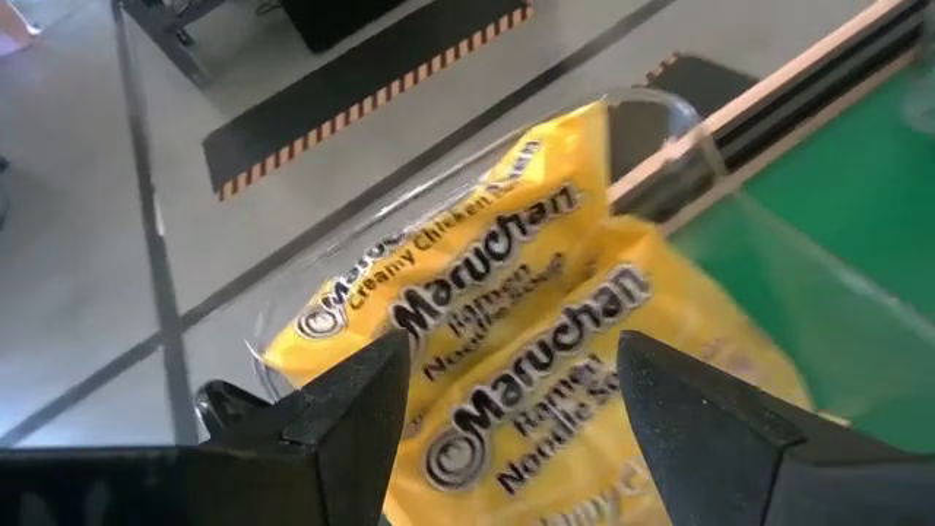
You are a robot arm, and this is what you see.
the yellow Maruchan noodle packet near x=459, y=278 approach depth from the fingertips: 5 cm
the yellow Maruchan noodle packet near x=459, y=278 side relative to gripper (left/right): left
